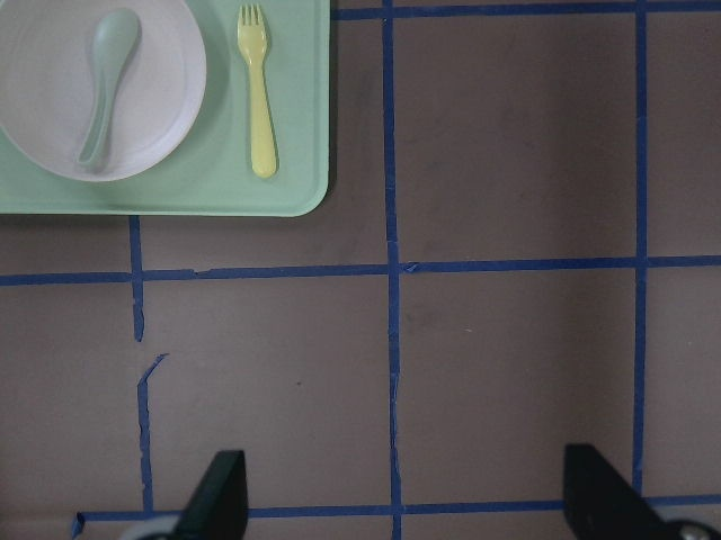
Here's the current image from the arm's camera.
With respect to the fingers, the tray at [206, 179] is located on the left.
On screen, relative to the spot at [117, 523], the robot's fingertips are higher.
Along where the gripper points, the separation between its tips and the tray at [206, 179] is 342 mm.
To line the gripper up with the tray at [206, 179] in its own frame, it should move 162 mm to the left and 110 mm up.
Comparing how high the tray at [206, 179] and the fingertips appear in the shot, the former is higher.
